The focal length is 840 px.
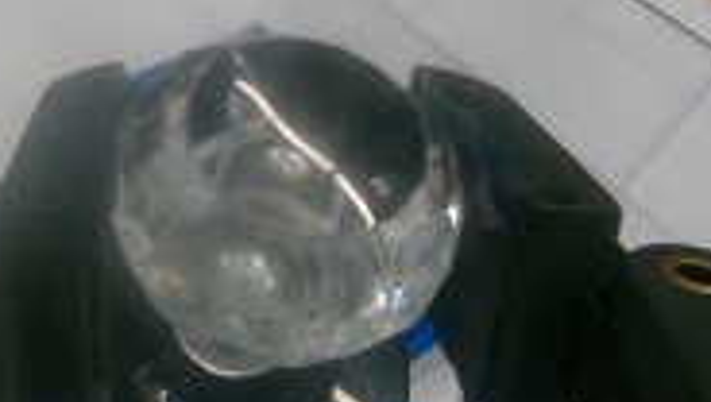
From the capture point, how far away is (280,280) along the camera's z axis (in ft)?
0.257

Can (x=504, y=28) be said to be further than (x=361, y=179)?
Yes

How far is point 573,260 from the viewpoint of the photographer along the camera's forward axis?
3.15 inches

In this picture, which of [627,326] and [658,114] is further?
[658,114]

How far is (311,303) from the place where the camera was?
0.078 m

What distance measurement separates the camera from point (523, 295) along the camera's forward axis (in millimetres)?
81

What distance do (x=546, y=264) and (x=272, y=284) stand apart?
2.4cm

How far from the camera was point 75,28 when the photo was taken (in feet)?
1.023

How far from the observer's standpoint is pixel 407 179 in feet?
0.273

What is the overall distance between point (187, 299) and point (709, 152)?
12.30 inches

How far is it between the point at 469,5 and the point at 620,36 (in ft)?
0.152

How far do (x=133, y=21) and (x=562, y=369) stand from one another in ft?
0.901

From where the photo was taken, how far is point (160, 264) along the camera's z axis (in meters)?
0.079

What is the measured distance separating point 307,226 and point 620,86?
194 mm

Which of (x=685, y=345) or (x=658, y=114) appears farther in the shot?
(x=658, y=114)

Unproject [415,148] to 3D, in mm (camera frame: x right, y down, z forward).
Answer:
(6, -5, 85)

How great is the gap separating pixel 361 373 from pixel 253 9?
267 millimetres

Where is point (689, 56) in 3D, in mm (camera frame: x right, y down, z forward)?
(87, -39, 240)

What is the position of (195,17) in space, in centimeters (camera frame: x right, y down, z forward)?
(-6.5, -7.5, 33.3)

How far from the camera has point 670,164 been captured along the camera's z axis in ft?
1.123

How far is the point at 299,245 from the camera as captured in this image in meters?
0.079
